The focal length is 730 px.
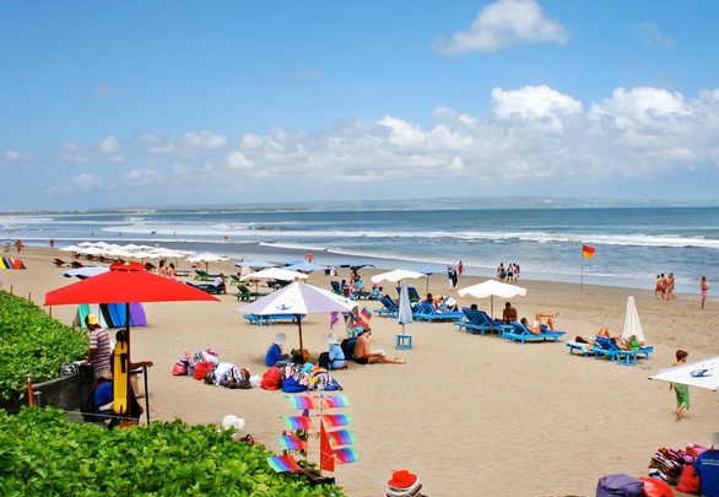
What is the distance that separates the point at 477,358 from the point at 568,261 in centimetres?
3262

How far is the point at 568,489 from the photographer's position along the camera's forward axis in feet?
26.4

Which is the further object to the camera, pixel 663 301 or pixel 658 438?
pixel 663 301

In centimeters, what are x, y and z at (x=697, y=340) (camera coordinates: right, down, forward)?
(869, 237, 1879)

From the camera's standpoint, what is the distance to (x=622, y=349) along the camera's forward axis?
617 inches

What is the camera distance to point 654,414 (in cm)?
1130

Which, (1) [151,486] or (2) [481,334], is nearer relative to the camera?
(1) [151,486]

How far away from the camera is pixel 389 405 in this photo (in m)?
11.5

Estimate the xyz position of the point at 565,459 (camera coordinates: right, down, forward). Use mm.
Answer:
(2537, 2607, 9003)

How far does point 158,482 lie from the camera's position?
4.04 m

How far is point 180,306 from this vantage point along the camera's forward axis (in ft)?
75.7

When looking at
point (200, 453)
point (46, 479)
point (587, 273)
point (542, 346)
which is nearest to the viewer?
point (46, 479)

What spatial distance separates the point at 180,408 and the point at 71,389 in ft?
7.50

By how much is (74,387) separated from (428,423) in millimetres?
4829

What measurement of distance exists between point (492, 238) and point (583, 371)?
59.1 metres

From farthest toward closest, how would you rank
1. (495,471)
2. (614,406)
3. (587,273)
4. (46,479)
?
(587,273)
(614,406)
(495,471)
(46,479)

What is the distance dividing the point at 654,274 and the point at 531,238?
1297 inches

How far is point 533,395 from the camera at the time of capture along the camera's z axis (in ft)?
40.2

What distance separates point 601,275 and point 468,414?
96.2ft

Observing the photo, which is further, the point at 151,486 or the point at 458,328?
the point at 458,328

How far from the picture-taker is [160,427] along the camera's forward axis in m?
5.19

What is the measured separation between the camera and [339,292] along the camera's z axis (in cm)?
2687

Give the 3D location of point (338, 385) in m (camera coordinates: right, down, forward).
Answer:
(-0.37, 2.36, 12.48)
